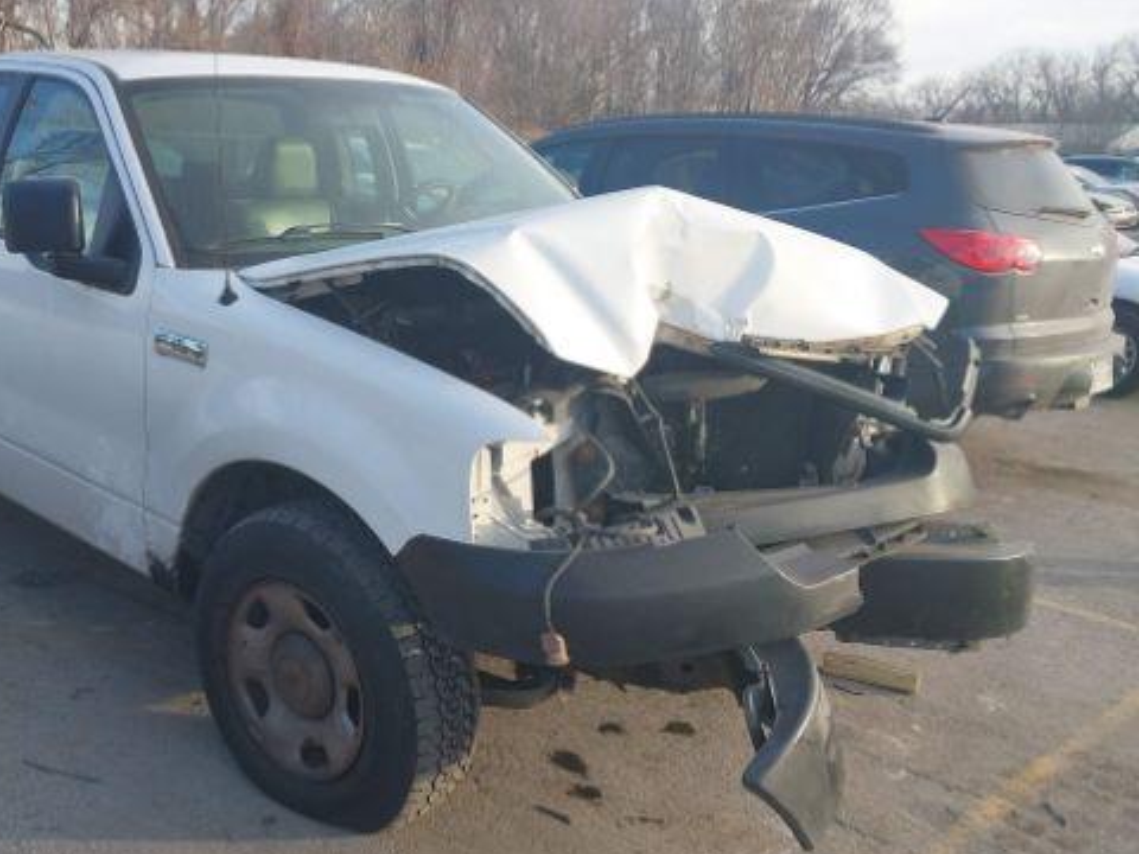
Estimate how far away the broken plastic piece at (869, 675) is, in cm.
444.9
